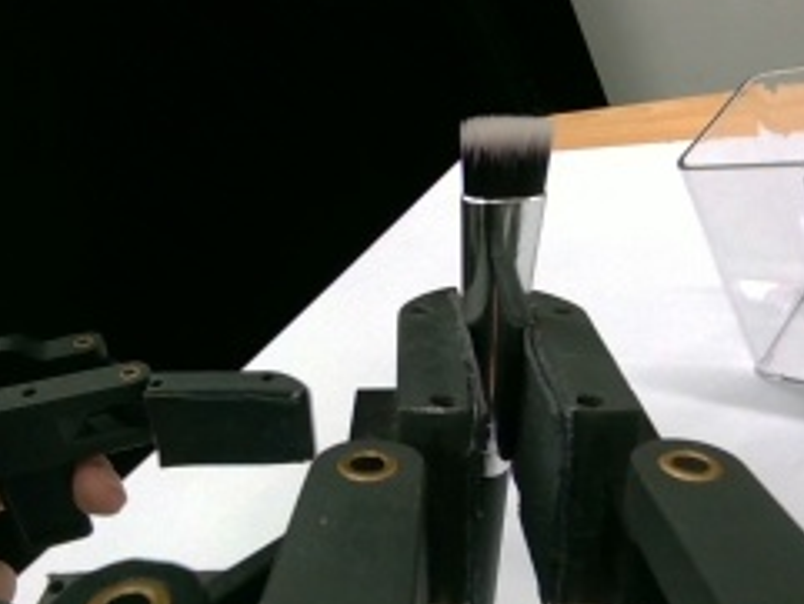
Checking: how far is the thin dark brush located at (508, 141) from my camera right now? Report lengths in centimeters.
9.1
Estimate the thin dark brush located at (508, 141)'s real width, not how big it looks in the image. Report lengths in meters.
0.011
